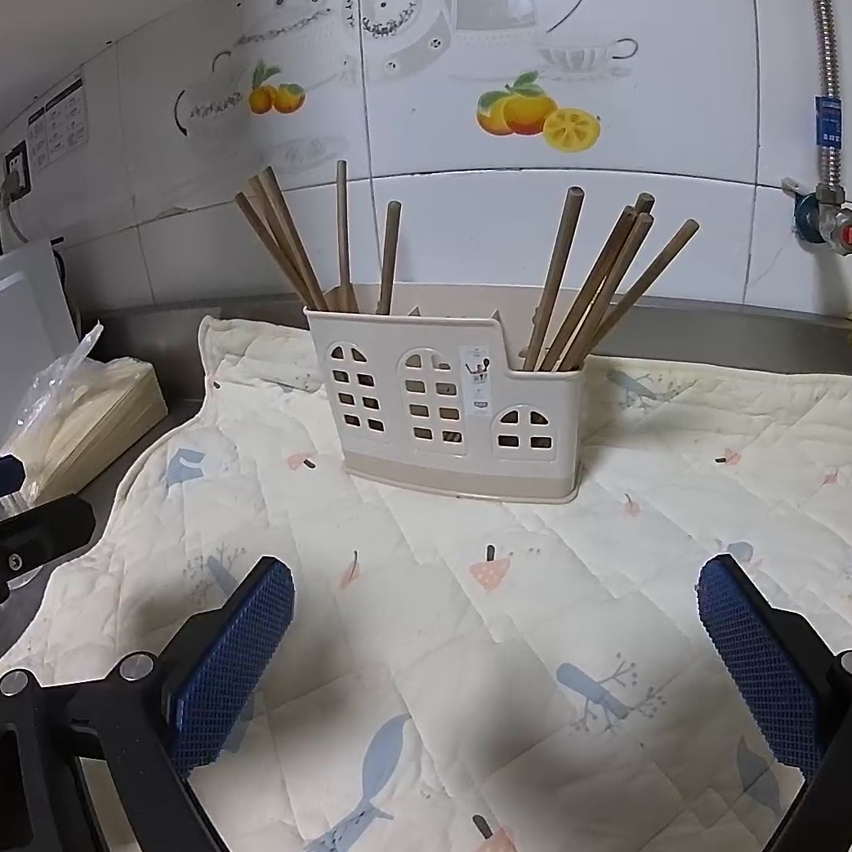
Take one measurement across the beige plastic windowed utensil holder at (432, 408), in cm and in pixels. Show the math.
Actual span ≈ 15.4 cm
Edges: (438, 492), (446, 286)
Span in pixels = √((446 - 438)² + (492 - 286)²) = 206 px
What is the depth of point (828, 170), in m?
0.288
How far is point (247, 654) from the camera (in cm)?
8.5
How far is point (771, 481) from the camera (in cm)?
36.4
